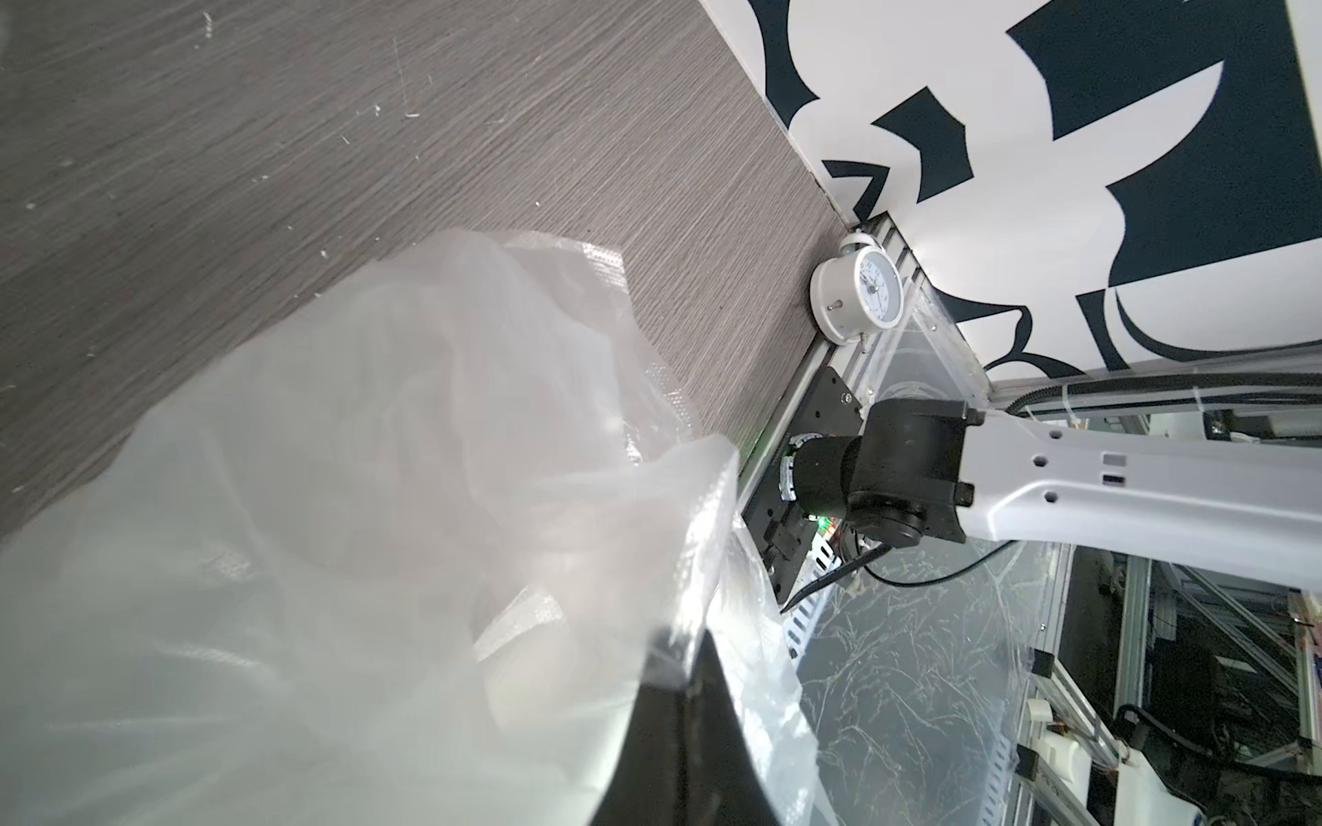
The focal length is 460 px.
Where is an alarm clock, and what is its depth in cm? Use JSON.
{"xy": [858, 294], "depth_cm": 41.3}
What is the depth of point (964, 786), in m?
0.493
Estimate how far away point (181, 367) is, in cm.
20.7
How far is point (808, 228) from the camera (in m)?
0.465
